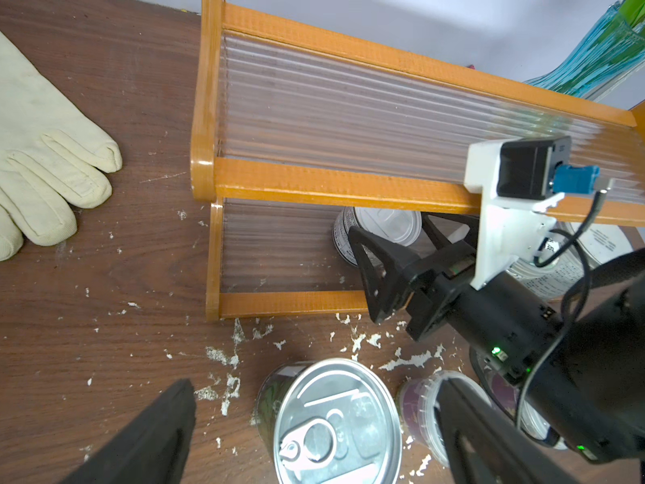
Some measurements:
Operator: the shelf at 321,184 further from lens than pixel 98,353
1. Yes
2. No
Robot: 2.
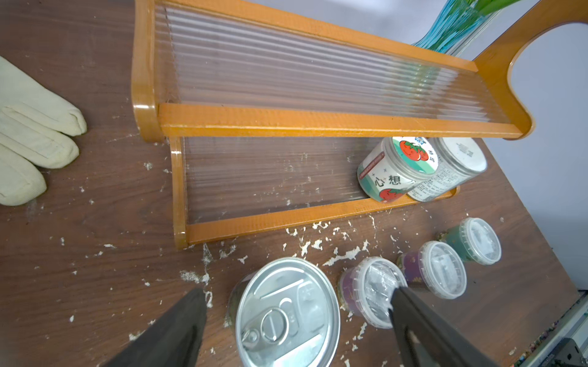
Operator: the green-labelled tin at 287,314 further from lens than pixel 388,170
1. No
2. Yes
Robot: 1.
